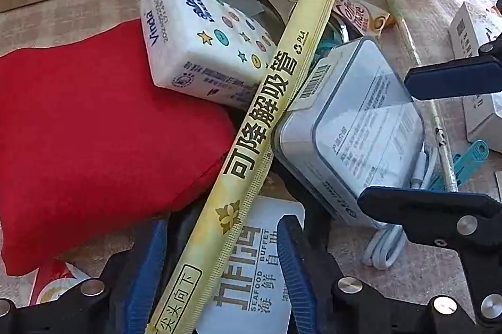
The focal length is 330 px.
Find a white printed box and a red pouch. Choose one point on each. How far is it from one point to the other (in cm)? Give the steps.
White printed box: at (206, 50), depth: about 12.1 cm
Red pouch: at (97, 150), depth: about 11.8 cm
Difference in the image plane: about 5.7 cm
Depth difference = 12.1 - 11.8 = 0.3 cm
Total distance = sqrt(difference in the image plane^2 + depth difference^2) = sqrt(5.7^2 + 0.3^2) = 5.7 cm
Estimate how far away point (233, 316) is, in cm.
11.9
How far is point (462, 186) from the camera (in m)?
0.163
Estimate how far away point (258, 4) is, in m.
0.179
